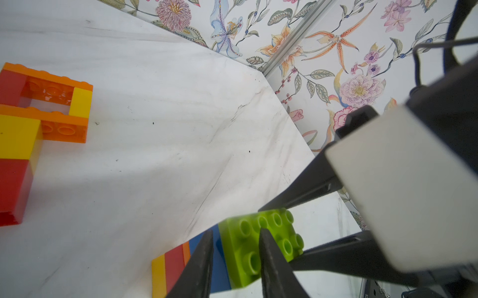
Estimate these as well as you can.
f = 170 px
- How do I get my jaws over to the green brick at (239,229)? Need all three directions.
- right 0.002 metres; up 0.009 metres; back 0.000 metres
